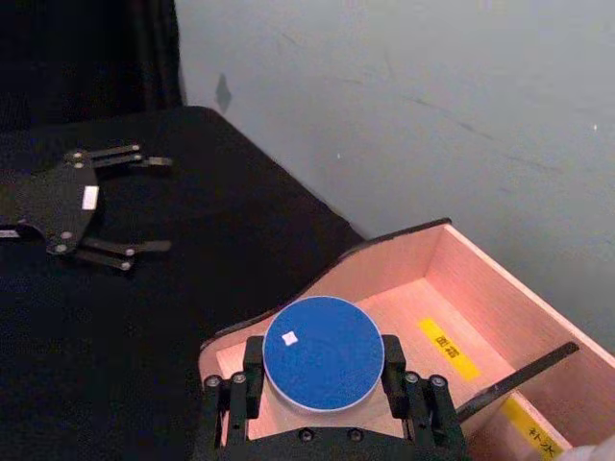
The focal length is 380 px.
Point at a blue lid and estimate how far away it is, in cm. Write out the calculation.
Pixel: (322, 351)
Edges: (262, 353), (383, 353)
Apparent span = 383 − 262 = 121 px
Actual span ≈ 4.7 cm
Distance = focal length × actual span / apparent span = 380 × 4.7 / 121 = 14.8 cm
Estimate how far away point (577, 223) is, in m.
0.266
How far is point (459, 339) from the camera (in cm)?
26.1
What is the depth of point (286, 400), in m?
0.140
